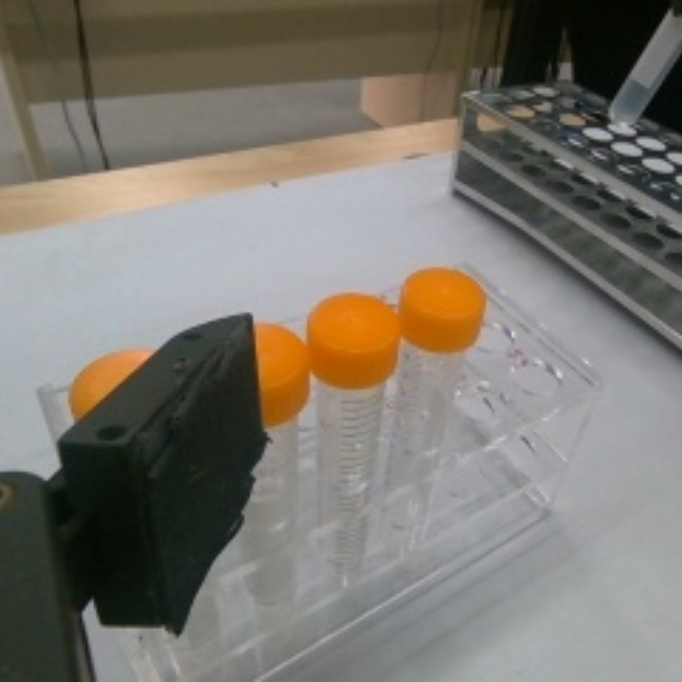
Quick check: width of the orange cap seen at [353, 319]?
0.8 in

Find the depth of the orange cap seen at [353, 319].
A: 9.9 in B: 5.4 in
B

